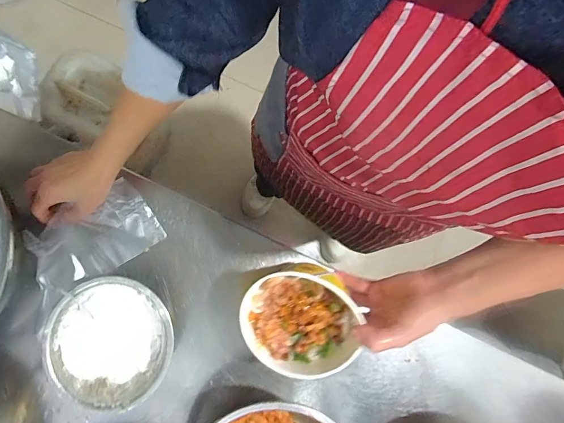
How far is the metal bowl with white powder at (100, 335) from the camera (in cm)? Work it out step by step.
Edges: (108, 276), (108, 411)
Real size ≈ 16.5 cm
Size in the image = 411 − 276 = 135 px
Focal length ≈ 370 px
Depth = focal length × real size / size in the image = 370 × 16.5 / 135 = 45.2 cm
